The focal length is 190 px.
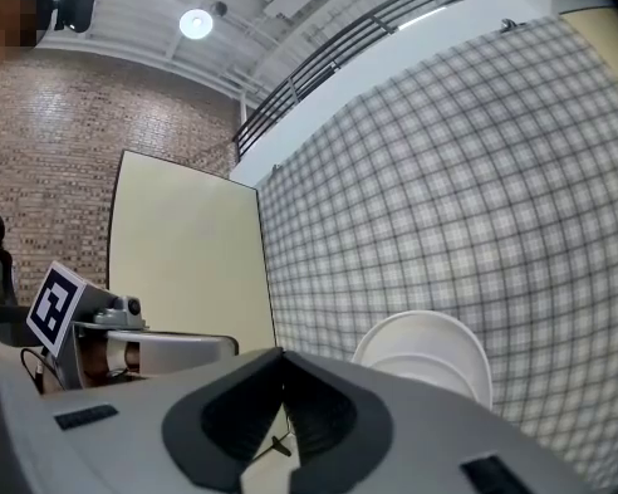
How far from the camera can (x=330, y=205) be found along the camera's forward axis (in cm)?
82.3

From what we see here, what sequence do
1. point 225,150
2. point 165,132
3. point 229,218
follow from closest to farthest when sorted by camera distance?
point 229,218
point 165,132
point 225,150

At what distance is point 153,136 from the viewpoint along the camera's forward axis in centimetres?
179.2

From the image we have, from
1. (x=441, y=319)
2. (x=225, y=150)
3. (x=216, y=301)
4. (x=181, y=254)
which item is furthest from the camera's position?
(x=225, y=150)

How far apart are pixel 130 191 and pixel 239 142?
2.75 m

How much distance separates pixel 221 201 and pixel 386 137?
2.996 ft

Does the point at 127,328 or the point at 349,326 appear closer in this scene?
the point at 127,328

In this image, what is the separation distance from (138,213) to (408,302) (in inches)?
45.82

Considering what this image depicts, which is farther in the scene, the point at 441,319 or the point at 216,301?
the point at 216,301

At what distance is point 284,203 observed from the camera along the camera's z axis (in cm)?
106.9

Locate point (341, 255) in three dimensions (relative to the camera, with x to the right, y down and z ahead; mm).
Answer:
(132, 36, 783)

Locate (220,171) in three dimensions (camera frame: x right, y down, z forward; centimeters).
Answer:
(-129.6, -115.8, 255.1)

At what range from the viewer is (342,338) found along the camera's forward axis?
0.76m

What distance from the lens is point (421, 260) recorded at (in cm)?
56.2

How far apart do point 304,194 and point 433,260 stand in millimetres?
646

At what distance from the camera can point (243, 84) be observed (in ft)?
9.33

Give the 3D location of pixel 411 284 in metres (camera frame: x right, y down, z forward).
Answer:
(0.330, 0.116, 0.579)

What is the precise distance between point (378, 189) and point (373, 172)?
0.219 ft

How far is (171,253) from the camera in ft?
2.49

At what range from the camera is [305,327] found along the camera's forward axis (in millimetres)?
925

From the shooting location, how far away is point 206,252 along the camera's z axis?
0.91 metres

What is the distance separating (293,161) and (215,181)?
487 mm

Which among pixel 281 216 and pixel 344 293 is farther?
pixel 281 216
